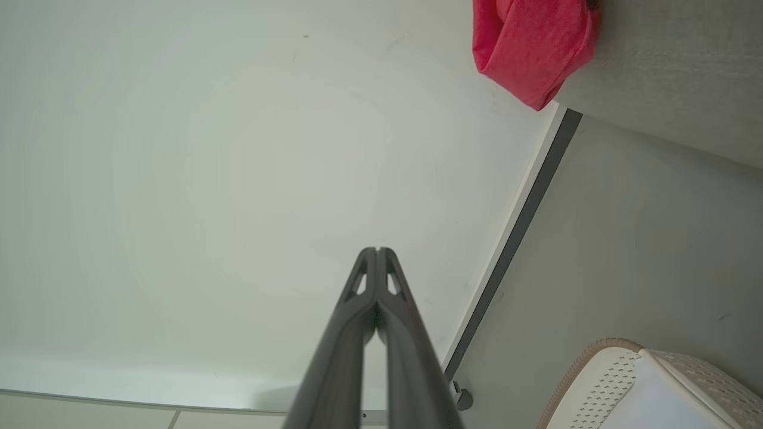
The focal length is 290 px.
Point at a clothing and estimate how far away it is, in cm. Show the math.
Location: (524, 47)
Opposite edges: (473, 55), (592, 55)
Span in the image = 592 - 473 = 119 px
Real span ≈ 8.0 cm
Distance from the camera = focal length × real span / span in the image = 290 × 8.0 / 119 = 19.5 cm
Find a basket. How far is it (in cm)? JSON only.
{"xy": [595, 349], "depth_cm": 38.3}
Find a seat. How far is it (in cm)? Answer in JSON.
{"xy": [667, 72], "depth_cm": 17.1}
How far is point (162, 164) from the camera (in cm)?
61.1
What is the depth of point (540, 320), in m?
0.687
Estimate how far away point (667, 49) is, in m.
0.163
